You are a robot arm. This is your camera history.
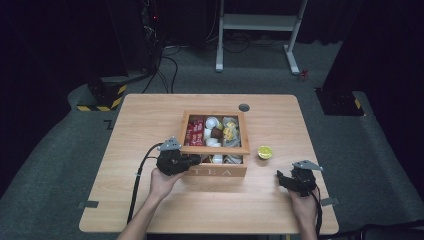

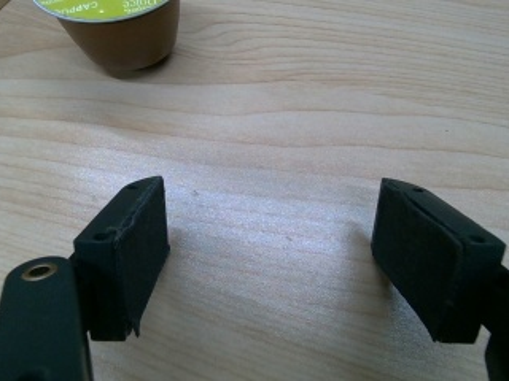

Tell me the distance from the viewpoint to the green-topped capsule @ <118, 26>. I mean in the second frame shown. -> Maybe 10.7 cm.
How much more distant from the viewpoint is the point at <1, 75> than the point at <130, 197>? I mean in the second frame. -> That's about 6.6 cm.
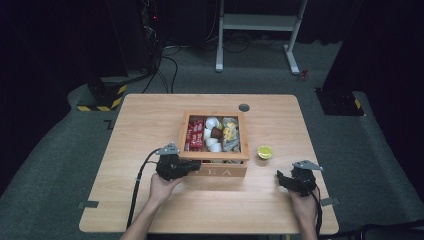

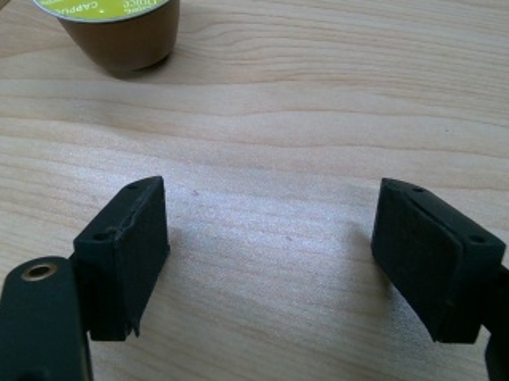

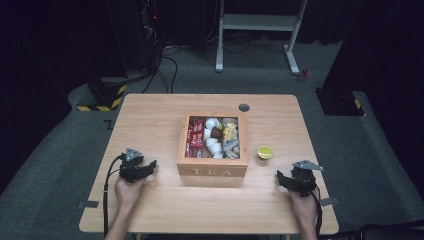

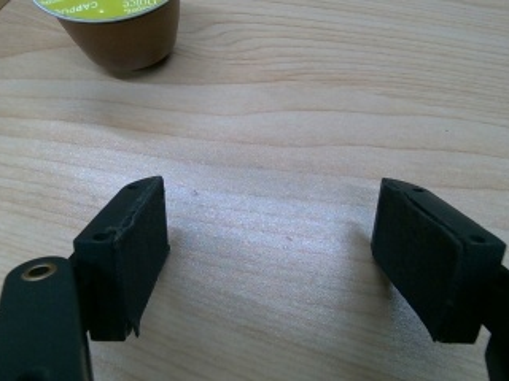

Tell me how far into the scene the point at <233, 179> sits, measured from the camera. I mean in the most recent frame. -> Looks like 11.7 cm.
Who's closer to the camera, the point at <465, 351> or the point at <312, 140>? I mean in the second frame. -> I'd say the point at <465, 351>.
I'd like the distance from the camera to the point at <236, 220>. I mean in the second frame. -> Depth: 11.0 cm.
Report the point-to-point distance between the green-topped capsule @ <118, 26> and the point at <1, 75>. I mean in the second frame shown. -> Best guess: 6.9 cm.
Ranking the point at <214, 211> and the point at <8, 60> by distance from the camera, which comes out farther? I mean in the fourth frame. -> The point at <8, 60> is deeper.
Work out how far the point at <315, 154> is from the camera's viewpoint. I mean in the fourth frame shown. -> Roughly 12.4 cm.
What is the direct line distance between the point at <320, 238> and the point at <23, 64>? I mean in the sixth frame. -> Just about 14.0 cm.
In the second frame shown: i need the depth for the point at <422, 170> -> The camera is 12.2 cm from the point at <422, 170>.
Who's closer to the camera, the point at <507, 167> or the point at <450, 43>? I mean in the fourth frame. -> The point at <507, 167> is nearer.
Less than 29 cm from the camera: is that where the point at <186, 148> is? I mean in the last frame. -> yes
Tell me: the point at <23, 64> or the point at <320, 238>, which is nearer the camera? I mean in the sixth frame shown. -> The point at <320, 238> is in front.
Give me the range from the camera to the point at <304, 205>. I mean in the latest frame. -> It's roughly 11.4 cm from the lens.
